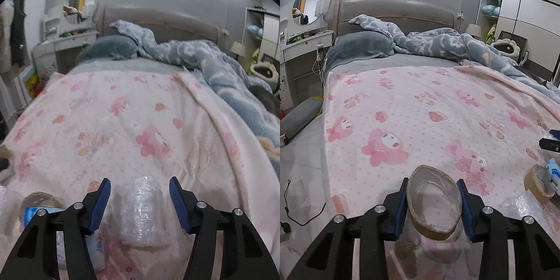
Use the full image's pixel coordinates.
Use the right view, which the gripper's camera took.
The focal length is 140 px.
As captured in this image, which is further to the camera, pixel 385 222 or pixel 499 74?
pixel 499 74

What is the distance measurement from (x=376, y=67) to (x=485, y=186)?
0.52 metres

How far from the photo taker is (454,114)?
23.6 cm

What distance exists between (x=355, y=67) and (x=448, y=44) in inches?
19.51

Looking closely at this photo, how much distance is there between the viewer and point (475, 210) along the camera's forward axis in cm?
7.2

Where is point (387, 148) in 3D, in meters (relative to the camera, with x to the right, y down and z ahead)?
(-0.039, 0.010, 0.169)

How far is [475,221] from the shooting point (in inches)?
2.51

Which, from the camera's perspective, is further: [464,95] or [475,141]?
[464,95]

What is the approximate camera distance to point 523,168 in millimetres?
155

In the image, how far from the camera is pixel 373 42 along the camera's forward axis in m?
0.64

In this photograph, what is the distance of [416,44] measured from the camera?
2.405 ft

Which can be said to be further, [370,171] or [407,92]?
[407,92]

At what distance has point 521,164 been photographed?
16.0 centimetres

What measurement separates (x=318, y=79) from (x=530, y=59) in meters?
2.60

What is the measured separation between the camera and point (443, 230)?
0.244 ft

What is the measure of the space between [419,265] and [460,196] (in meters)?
0.07

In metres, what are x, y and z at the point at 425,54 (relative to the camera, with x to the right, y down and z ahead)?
(0.021, -0.498, 0.737)
